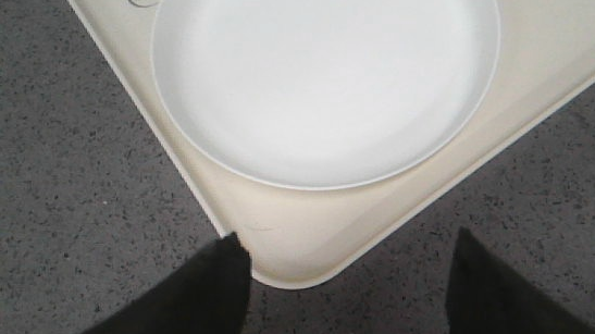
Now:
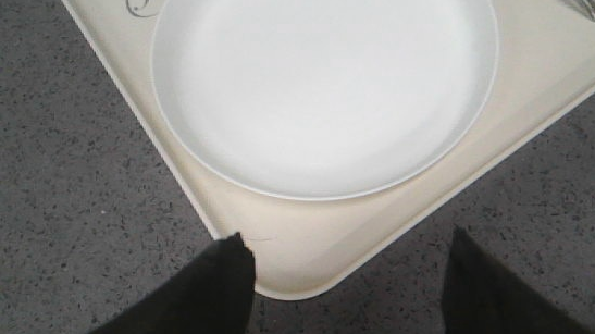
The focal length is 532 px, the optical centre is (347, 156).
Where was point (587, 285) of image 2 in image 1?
[589, 273]
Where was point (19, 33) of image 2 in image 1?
[18, 23]
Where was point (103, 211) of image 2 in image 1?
[105, 201]
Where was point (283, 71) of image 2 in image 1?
[284, 60]
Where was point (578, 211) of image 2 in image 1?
[579, 200]
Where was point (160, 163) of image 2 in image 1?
[161, 153]
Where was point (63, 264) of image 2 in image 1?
[66, 255]
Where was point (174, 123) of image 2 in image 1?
[175, 113]
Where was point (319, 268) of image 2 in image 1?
[320, 257]
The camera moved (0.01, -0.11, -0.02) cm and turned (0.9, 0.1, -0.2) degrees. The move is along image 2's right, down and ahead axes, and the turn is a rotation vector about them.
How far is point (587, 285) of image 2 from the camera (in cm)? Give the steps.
Match in image 1: (589, 273)
Lens distortion: small
Without the rotation = (589, 273) rotated by (-0.9, -0.1, 0.2) degrees = (588, 283)
Disparity in y = 283 - 285 = -2 px, too small to triangulate
Depth by eye ≈ 24.7 cm
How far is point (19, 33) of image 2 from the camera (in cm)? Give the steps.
Match in image 1: (18, 23)
Lens distortion: small
Without the rotation = (18, 23) rotated by (-0.9, -0.1, 0.2) degrees = (18, 31)
Disparity in y = 31 - 33 = -2 px, too small to triangulate
Depth by eye ≈ 32.5 cm
